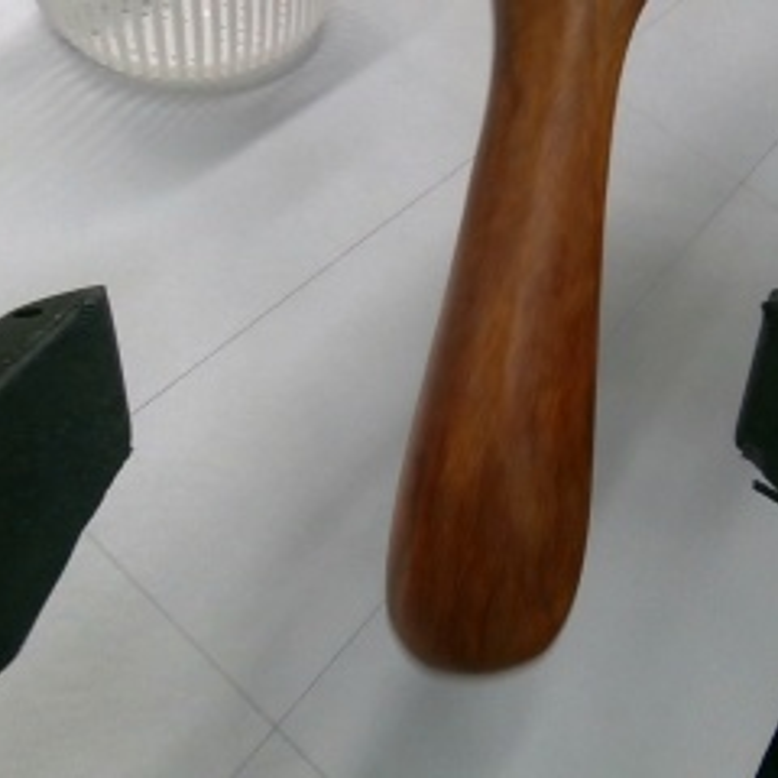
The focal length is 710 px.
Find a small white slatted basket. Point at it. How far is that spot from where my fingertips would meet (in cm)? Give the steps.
Where the fingertips would meet: pixel (420, 358), depth: about 10.8 cm
Small white slatted basket: pixel (176, 40), depth: about 25.9 cm
Forward = object depth - fingertip depth = 25.9 - 10.8 = 15.1 cm
Right of the fingertips: about -8.3 cm
Down from the fingertips: about -12.5 cm
Total distance = sqrt(forward^2 + right^2 + down^2) = sqrt(15.1^2 + (-8.3)^2 + (-12.5)^2) = 21.3 cm
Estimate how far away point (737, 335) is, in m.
0.279
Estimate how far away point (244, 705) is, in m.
0.179
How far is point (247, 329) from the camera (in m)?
0.234
